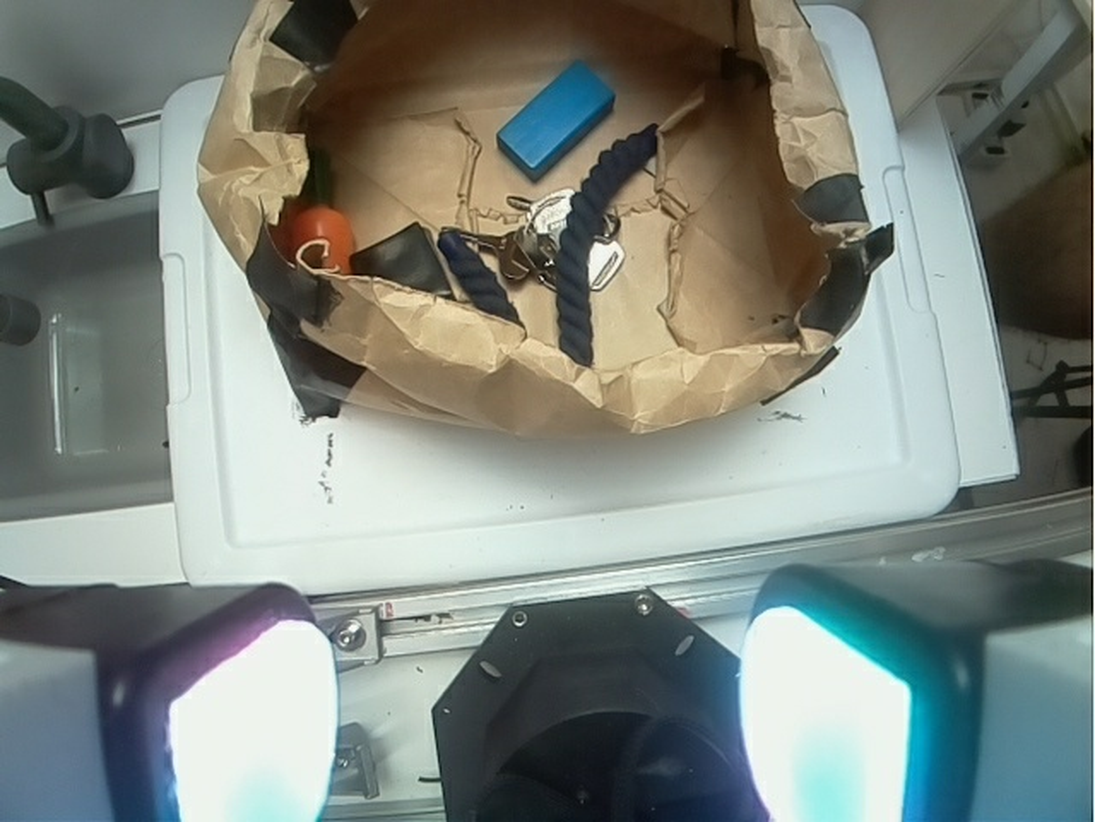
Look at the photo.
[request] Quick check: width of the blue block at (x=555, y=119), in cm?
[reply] Looks like 3.4 centimetres.
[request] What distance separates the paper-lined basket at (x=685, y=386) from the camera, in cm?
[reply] The depth is 19.6 centimetres.
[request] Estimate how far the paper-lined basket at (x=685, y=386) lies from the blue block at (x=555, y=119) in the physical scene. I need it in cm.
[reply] Estimated: 18.2 centimetres.
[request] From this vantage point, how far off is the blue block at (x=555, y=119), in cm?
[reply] Looks like 29.5 centimetres.
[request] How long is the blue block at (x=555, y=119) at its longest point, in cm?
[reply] It's 6.7 centimetres long.
